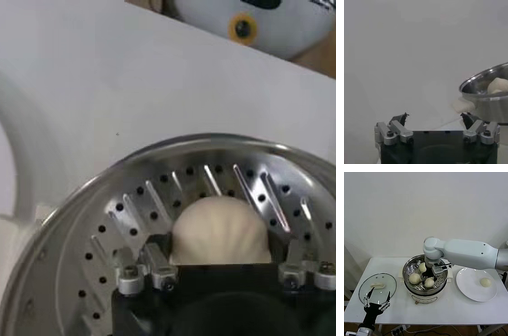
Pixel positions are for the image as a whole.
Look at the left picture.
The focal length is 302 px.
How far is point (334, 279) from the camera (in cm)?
14.7
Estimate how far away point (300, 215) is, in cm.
27.0
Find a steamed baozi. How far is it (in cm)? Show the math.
Location: (218, 231)
Edge pixels: (172, 230), (267, 230)
Span in pixels = 267 - 172 = 95 px
True span ≈ 7.4 cm
Depth = focal length * true span / span in pixels = 302 * 7.4 / 95 = 23.5 cm
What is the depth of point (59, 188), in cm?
40.0
